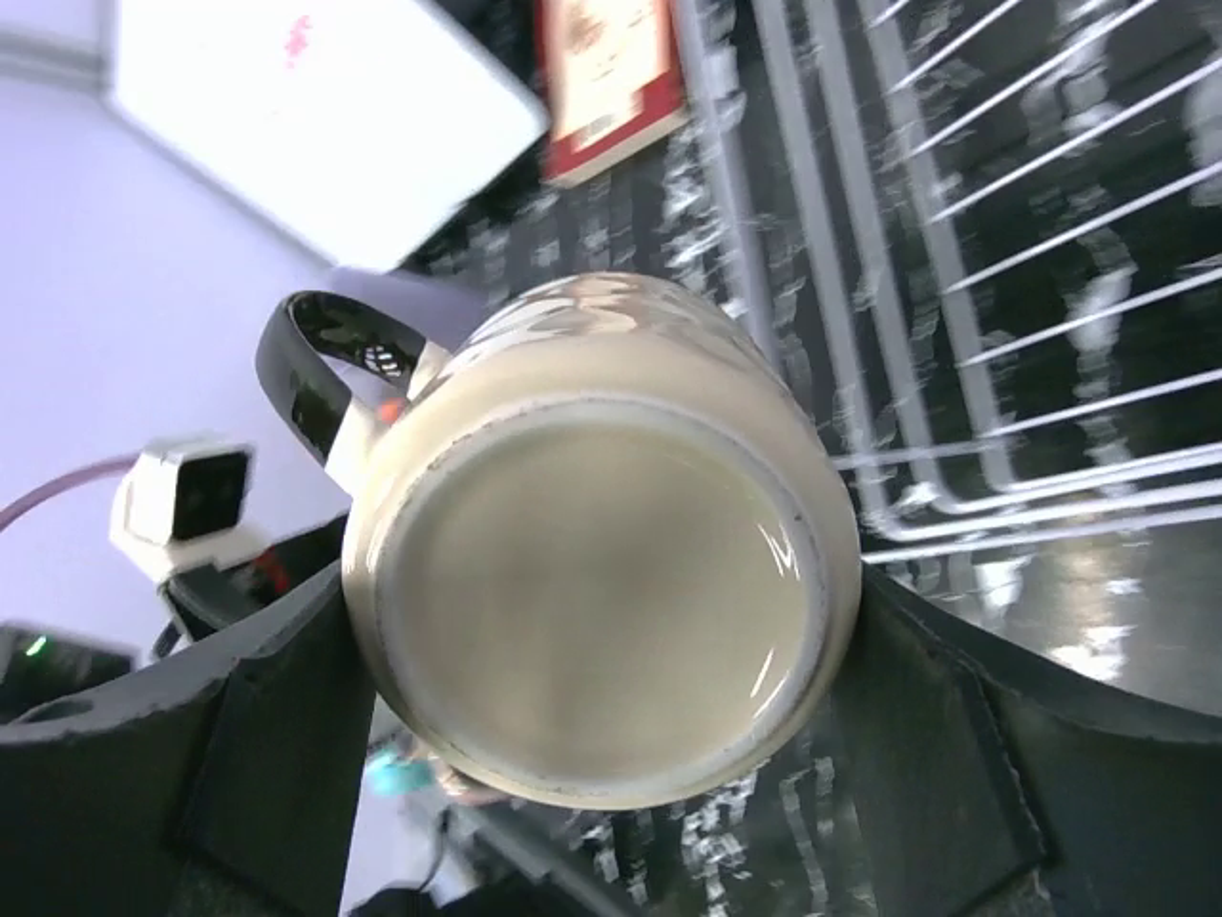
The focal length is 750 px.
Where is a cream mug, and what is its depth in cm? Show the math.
Position in the image: (604, 554)
Edges: (346, 599), (810, 426)
Apparent size = √((810 - 346)² + (599 - 426)²) = 495 px
True size ≈ 7.4 cm
Depth = focal length × true size / apparent size = 750 × 7.4 / 495 = 11.2 cm
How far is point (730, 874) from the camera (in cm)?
43.7
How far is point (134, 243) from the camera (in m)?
0.73
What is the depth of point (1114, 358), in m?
0.26
